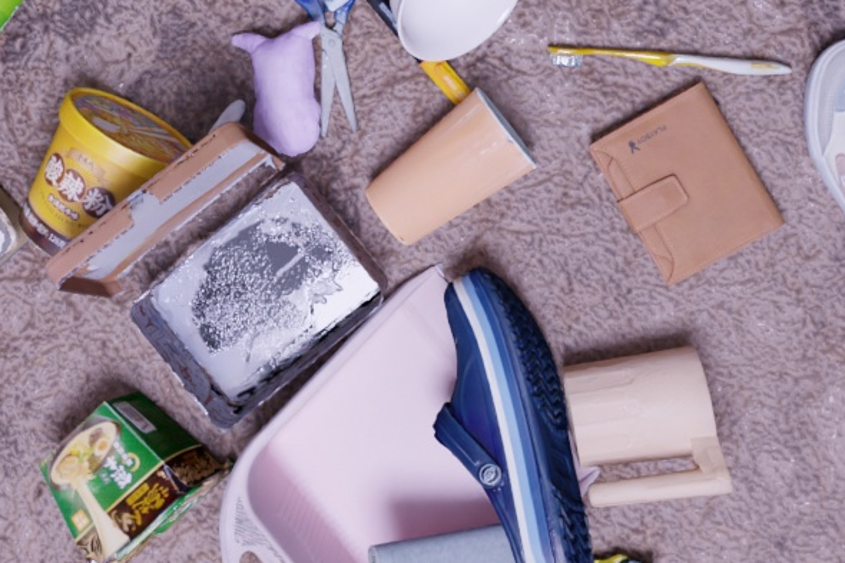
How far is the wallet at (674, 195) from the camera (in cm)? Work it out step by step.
Edges: (646, 110), (727, 256)
Physical size parallel to the image plane ≈ 13.2 cm
Size in the image = √((727 - 646)² + (256 - 110)²) = 167 px
Focal length ≈ 1310 px
Depth = focal length · physical size / size in the image = 1310 · 13.2 / 167 = 103.5 cm
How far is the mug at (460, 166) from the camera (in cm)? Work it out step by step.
Edges: (380, 222), (510, 124)
Physical size parallel to the image plane ≈ 12.9 cm
Size in the image = √((510 - 380)² + (222 - 124)²) = 163 px
Depth = focal length · physical size / size in the image = 1310 · 12.9 / 163 = 103.7 cm
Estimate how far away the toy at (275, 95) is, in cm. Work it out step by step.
Edges: (293, 27), (292, 157)
Physical size parallel to the image plane ≈ 10.6 cm
Size in the image = √((293 - 292)² + (157 - 27)²) = 130 px
Depth = focal length · physical size / size in the image = 1310 · 10.6 / 130 = 106.8 cm
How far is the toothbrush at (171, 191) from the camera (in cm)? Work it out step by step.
Edges: (103, 282), (260, 143)
Physical size parallel to the image plane ≈ 17.5 cm
Size in the image = √((260 - 103)² + (282 - 143)²) = 210 px
Depth = focal length · physical size / size in the image = 1310 · 17.5 / 210 = 109.2 cm
